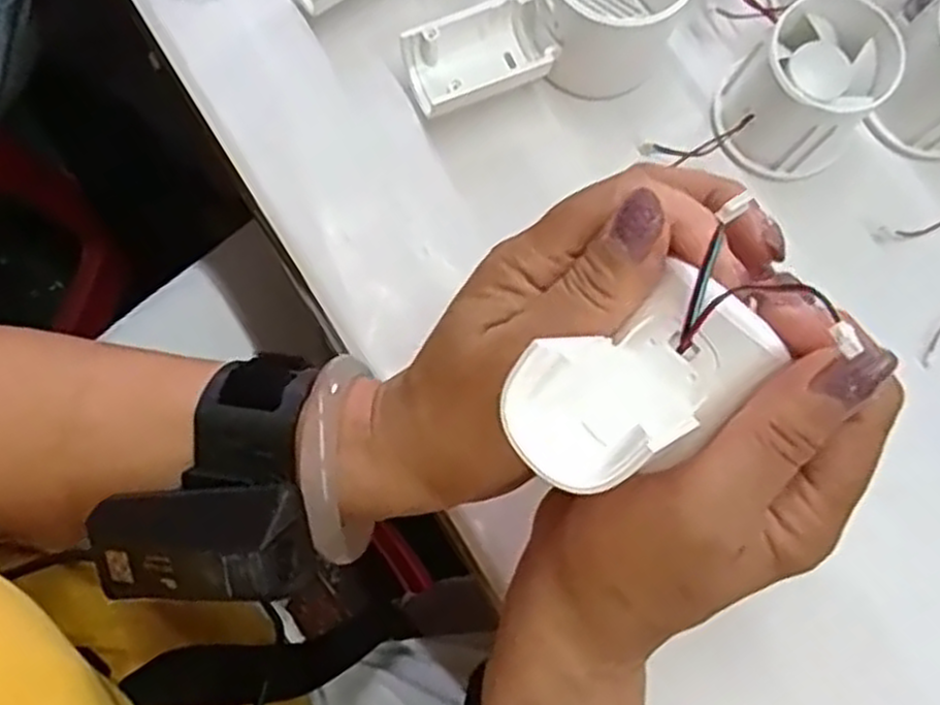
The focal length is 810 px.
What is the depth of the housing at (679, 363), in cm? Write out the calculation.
Opposite edges: (536, 477), (805, 283)
Physical size ~ 8.2 cm
Size in the image = sqrt((805 - 536)**2 + (477 - 283)**2) = 332 px
Depth = focal length * physical size / size in the image = 810 * 8.2 / 332 = 20.0 cm
